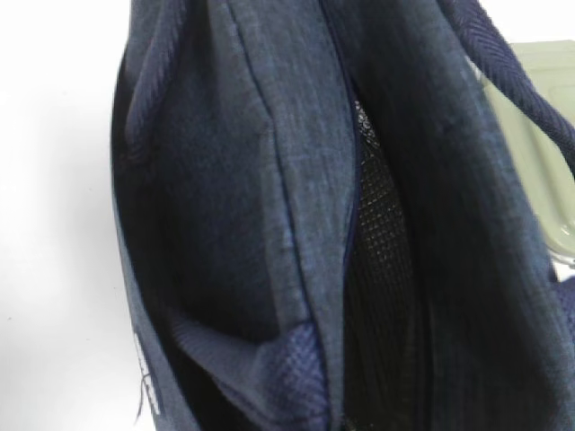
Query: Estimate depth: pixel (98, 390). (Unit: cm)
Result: About 29.5cm.
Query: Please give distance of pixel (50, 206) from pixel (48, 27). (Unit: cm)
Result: About 13.1cm.
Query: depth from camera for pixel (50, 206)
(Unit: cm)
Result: About 30.8cm.
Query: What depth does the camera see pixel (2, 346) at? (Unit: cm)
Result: About 29.5cm.
